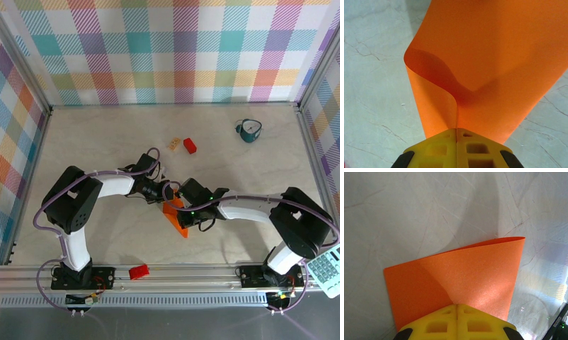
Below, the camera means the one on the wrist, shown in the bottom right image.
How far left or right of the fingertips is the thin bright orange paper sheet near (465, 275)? Maybe 0.5 centimetres right.
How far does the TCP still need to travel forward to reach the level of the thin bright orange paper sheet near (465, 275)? Roughly 0.6 centimetres.
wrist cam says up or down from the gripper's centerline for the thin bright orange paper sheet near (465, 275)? Up.
